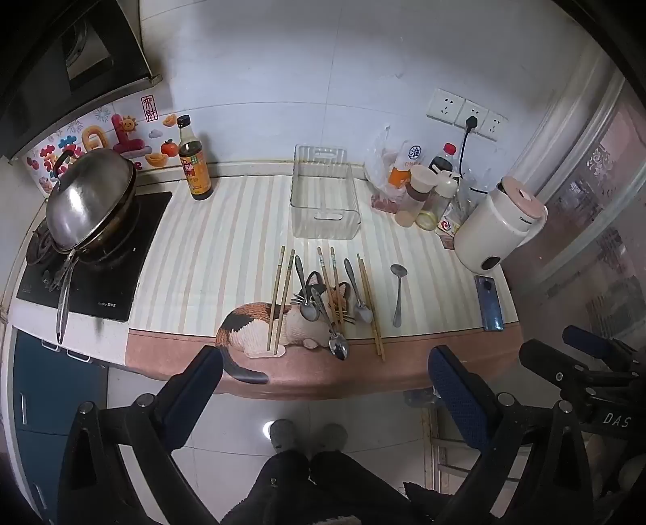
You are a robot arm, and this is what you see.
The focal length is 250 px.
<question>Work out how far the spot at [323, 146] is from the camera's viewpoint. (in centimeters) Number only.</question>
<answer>52.0</answer>
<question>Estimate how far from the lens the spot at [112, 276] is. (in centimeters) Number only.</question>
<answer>40.6</answer>
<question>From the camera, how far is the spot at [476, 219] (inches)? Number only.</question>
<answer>17.1</answer>
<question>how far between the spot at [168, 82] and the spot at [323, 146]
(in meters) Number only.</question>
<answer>0.387</answer>
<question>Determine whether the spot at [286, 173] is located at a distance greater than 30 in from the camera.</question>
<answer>No</answer>
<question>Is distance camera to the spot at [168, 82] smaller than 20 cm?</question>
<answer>No</answer>
